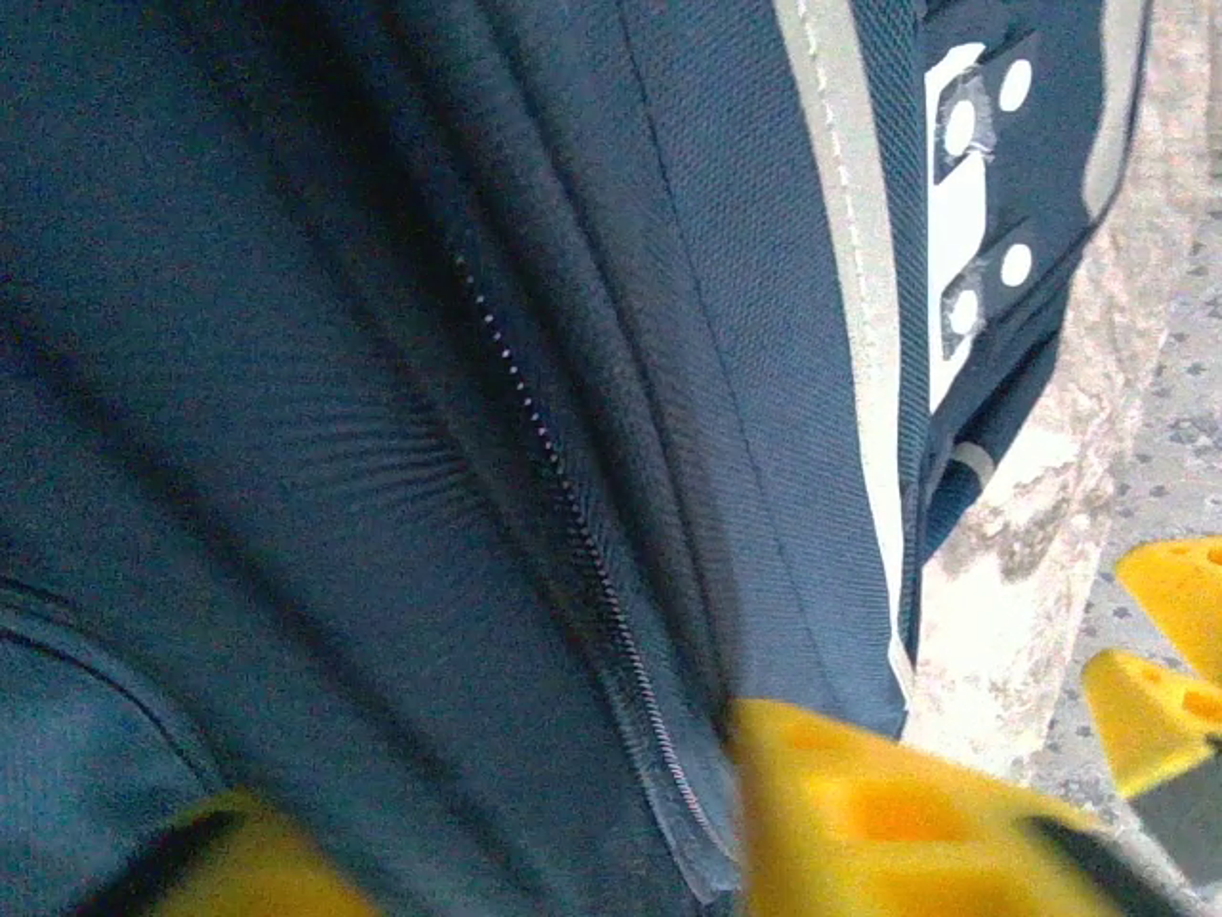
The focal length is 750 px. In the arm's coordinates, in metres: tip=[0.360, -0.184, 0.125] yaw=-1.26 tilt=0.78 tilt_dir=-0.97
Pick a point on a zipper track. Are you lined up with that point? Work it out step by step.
Zipper track: pixel (554, 472)
Going straight down, the gripper lands at: (303, 530)
Error right in the image ≈ -0.012 m (measured in the arm's xy plane; from this camera angle, the point appears right of the landing spot)
Error up in the image ≈ 0.038 m
Image right, in the arm's axes = (cos(yaw), sin(yaw)) = (cos(-1.26), sin(-1.26)) = (0.306, -0.952)
Image up, in the arm's axes = (-sin(yaw), cos(yaw)) = (0.952, 0.306)
Move = error right × image right + error up × image up = -0.012 × (0.306, -0.952) + 0.038 × (0.952, 0.306) = (0.033, 0.023) m
Goal = tip + move = (0.360, -0.184) + (0.033, 0.023) = (0.393, -0.161) m
Length of the move = √(0.033² + 0.023²) = 0.040 m
Lined up (within 0.02 m)? 0.040 ≥ 0.02, so no
